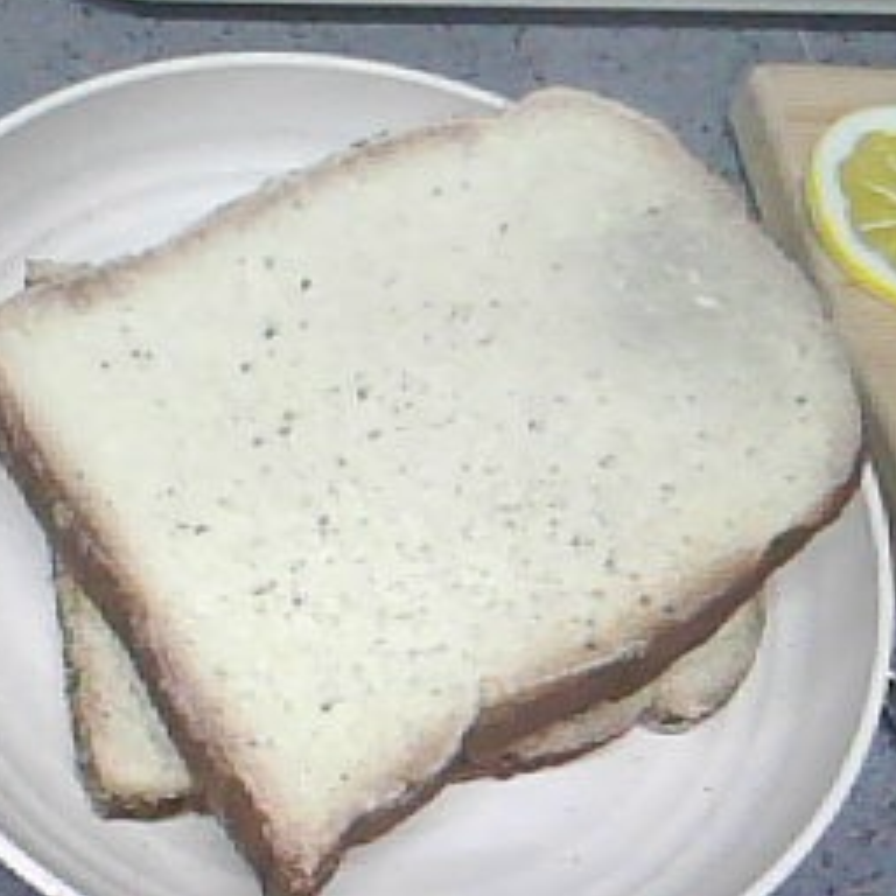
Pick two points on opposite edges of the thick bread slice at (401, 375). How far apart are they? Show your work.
True span: about 10.6 cm
Opposite edges: (281, 180), (602, 698)
Span in pixels = sqrt((602 - 281)^2 + (698 - 180)^2) = 609 px
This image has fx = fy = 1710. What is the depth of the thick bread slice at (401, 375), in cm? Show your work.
Distance from the camera = focal length * true span / span in pixels = 1710 * 10.6 / 609 = 29.8 cm
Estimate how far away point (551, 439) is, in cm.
28.7
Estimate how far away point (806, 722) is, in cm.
31.7
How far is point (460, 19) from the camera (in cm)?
40.5
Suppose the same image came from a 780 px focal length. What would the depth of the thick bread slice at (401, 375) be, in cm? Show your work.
Distance from the camera = focal length * true span / span in pixels = 780 * 10.6 / 609 = 13.6 cm
